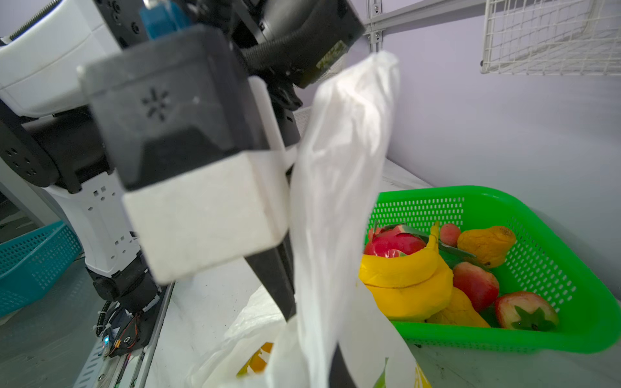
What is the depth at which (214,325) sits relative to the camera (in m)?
0.414

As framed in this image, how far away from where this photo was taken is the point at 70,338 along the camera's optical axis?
0.468 m

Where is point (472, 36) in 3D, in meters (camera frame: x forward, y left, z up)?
(0.411, -0.313, 0.268)

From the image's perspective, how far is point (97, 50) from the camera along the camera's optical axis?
0.563 ft

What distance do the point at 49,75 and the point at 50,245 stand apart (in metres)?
0.702

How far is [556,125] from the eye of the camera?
33.3cm

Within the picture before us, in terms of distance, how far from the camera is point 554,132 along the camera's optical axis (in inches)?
13.22

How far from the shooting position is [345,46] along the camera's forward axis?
129 millimetres

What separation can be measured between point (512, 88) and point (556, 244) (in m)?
0.247

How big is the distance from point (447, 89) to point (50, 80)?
638mm

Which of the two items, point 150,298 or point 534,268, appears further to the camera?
point 150,298

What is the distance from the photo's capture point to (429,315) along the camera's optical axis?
266mm

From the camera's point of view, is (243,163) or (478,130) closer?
(243,163)

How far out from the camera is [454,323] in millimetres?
275

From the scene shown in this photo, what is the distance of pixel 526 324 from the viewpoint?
26.2 cm

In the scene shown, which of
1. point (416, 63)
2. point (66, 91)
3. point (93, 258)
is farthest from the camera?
point (416, 63)

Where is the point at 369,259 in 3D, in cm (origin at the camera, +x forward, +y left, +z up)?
(29.7, -8.6, -9.2)

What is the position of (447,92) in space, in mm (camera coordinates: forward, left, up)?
(494, -320, 202)

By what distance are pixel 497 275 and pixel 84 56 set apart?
22.91 inches

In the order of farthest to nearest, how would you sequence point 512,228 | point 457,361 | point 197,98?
1. point 512,228
2. point 457,361
3. point 197,98

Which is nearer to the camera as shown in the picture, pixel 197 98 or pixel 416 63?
pixel 197 98

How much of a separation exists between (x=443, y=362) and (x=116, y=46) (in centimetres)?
47.7

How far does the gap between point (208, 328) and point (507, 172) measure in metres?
0.637
